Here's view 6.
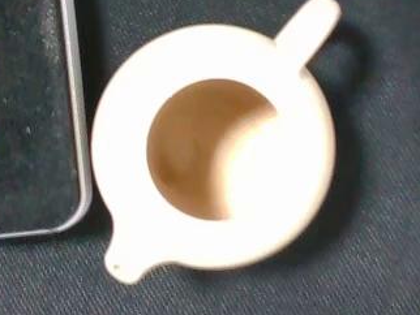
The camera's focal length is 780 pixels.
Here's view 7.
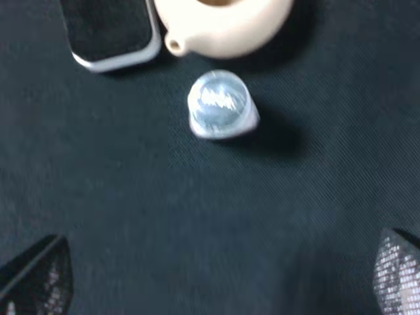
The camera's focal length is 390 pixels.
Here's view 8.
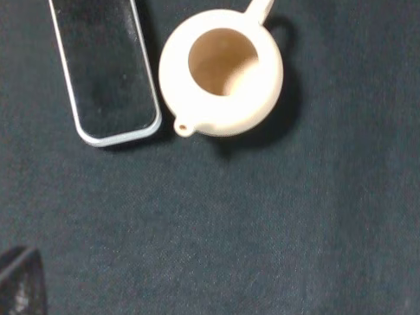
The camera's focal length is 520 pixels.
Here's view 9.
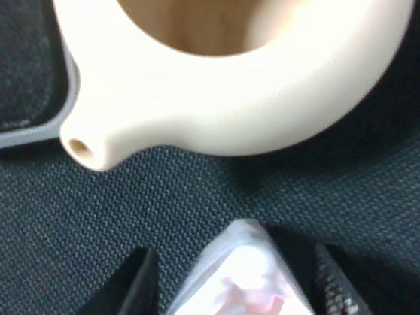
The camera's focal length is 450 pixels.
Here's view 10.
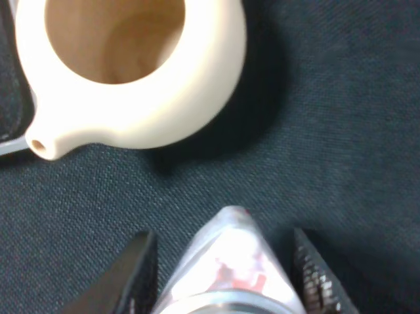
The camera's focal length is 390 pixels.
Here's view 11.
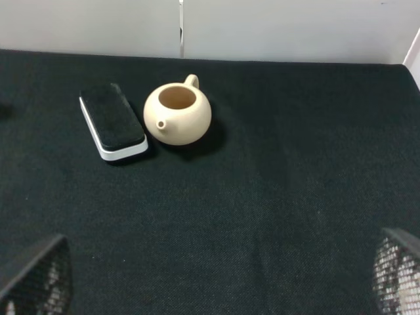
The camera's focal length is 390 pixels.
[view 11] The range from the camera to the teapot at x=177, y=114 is 0.47 m.
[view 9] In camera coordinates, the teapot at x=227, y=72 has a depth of 0.09 m.
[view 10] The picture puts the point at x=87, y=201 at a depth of 0.19 m.
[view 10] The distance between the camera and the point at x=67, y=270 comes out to 0.19 m.
